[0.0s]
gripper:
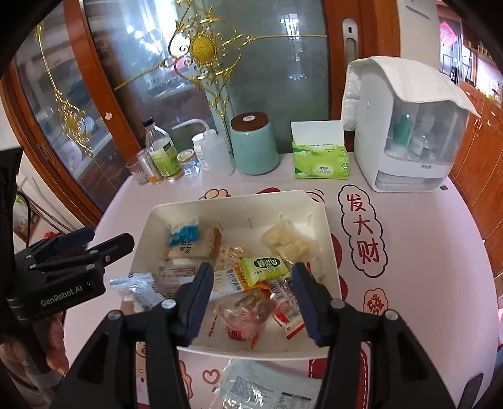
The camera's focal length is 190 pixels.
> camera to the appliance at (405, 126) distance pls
roughly 0.246m
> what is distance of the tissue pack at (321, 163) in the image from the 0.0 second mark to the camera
roughly 0.394m
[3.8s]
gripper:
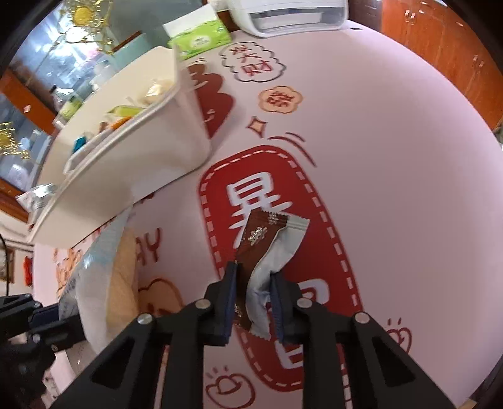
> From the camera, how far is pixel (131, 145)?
roughly 0.117m
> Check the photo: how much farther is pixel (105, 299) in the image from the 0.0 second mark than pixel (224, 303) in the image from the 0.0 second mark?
roughly 0.079m
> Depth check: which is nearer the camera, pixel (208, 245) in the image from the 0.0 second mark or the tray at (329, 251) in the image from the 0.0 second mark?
the tray at (329, 251) in the image from the 0.0 second mark
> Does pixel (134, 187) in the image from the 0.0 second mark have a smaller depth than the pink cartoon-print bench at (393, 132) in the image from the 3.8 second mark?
no
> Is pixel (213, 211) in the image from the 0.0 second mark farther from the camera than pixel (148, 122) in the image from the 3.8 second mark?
yes
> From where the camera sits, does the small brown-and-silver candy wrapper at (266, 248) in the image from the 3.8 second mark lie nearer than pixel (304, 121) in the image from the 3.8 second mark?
yes
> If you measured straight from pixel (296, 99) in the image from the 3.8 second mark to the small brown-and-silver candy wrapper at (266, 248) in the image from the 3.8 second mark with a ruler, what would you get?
roughly 0.173m
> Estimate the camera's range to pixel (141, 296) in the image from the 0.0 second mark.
roughly 0.223m
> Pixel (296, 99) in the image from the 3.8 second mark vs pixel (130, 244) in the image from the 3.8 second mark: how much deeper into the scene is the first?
roughly 0.049m
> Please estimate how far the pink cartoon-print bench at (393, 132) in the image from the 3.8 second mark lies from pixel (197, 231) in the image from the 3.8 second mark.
roughly 0.219m
